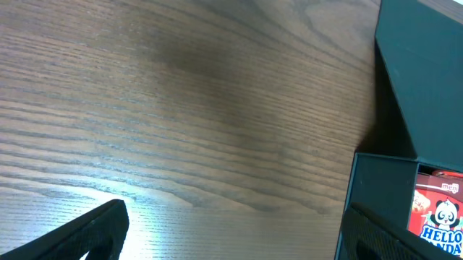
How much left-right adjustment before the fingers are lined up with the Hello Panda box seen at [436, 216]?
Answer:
Best guess: 0.212 metres to the right.
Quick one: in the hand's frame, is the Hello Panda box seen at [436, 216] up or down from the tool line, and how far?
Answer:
It's 0.115 metres down in the gripper's frame.
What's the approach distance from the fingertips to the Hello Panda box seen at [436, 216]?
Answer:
0.108 metres more.
